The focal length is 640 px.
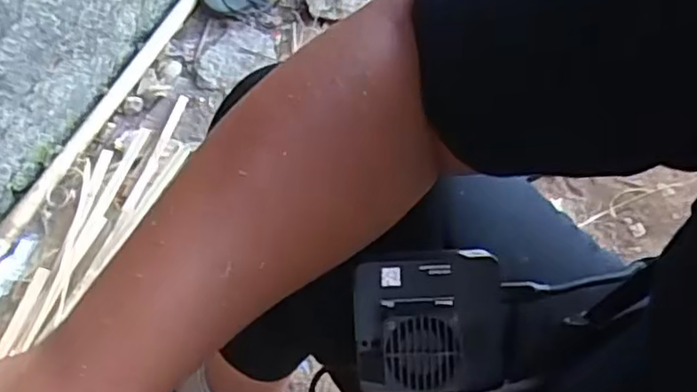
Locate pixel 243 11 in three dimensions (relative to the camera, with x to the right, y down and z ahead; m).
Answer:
(-0.165, -0.290, 0.982)

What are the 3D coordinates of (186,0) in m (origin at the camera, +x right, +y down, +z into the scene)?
(-0.261, -0.314, 0.995)

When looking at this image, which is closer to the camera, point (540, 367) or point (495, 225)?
point (540, 367)

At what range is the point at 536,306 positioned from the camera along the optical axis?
0.367 meters

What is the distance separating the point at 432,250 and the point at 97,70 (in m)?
0.662

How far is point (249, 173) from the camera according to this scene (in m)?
0.278

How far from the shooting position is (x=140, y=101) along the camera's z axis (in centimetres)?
89.1

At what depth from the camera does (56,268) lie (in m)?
0.762

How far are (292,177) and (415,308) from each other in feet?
0.365

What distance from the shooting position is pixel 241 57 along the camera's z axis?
937 mm

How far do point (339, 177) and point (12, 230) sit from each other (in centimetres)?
66.4

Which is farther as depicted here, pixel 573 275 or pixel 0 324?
pixel 0 324

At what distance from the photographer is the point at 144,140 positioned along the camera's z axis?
0.849 m

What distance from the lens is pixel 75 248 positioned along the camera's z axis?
2.486 feet

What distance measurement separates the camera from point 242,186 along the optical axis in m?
0.278

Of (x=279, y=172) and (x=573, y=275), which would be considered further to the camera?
(x=573, y=275)

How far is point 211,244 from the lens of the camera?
0.273 meters

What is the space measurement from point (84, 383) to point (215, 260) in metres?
0.072

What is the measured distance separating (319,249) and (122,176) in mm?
610

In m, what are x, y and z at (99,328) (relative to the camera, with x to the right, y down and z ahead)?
(-0.105, 0.056, 0.263)

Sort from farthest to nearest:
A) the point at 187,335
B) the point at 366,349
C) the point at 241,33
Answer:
the point at 241,33 > the point at 366,349 > the point at 187,335

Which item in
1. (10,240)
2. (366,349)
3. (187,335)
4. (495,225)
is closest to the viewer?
(187,335)

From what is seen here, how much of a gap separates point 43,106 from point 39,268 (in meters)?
0.210
